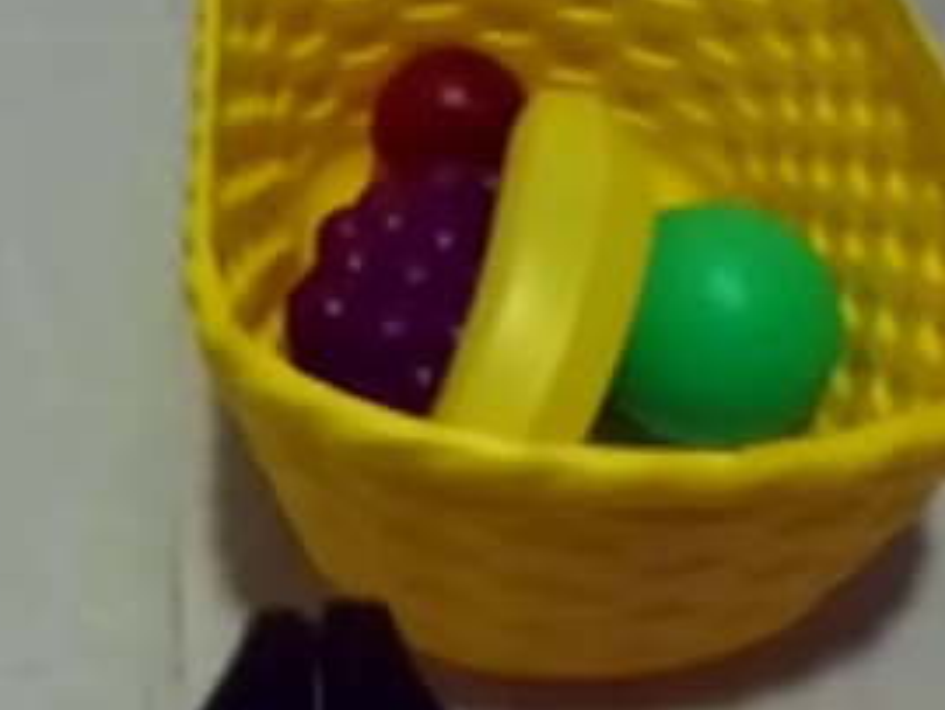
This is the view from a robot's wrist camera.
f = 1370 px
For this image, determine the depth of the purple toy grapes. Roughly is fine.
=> The camera sees the purple toy grapes at a depth of 0.32m.
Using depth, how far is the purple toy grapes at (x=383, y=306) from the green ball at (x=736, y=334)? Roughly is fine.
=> The 3D distance between the purple toy grapes at (x=383, y=306) and the green ball at (x=736, y=334) comes to 0.09m.
